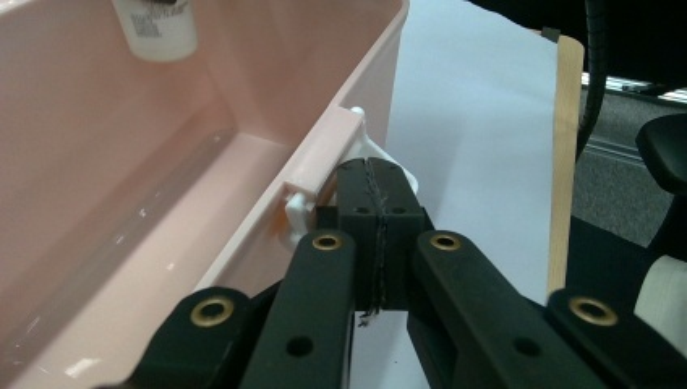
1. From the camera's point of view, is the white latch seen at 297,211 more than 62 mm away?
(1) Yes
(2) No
1
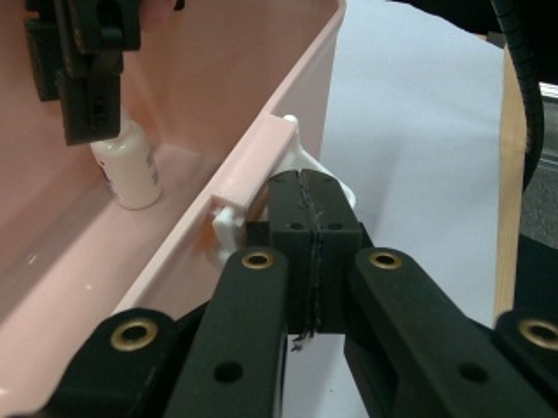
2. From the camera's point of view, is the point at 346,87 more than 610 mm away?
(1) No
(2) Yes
1
